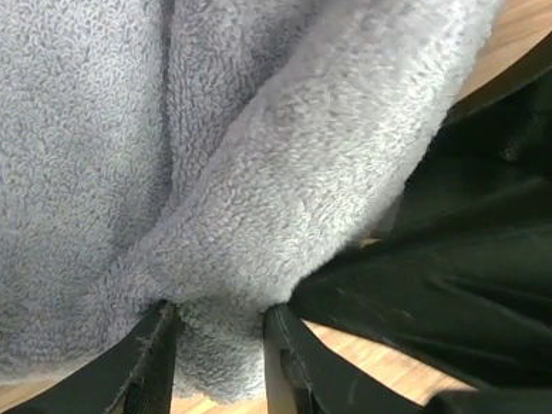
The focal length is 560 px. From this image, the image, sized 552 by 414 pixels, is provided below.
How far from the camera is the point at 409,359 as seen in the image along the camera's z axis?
0.790 ft

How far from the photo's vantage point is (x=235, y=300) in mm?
139

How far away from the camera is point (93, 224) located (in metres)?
0.146

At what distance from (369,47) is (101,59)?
0.067 m

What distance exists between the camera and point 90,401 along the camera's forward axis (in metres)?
0.076

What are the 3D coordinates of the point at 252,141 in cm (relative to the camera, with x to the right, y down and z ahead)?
(-0.6, -1.5, 12.9)

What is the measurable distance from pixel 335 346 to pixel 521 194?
106 mm

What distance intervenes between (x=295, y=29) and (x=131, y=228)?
6.6 cm

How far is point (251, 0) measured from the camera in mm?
132

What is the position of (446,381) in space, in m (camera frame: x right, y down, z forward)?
(0.079, 0.082, 0.262)

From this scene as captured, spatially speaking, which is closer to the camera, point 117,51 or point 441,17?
point 441,17

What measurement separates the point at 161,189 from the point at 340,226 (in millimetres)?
52

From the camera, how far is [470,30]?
122mm

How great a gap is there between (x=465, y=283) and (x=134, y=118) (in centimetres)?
9.2

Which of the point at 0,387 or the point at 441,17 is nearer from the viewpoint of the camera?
the point at 441,17

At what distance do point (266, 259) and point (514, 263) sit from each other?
55mm

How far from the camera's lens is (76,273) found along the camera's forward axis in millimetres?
145

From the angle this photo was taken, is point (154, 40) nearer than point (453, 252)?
No

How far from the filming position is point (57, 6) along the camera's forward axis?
133 mm

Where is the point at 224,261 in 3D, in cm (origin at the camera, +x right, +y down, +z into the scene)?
(-1.2, 1.3, 13.3)

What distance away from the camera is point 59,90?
0.138 metres
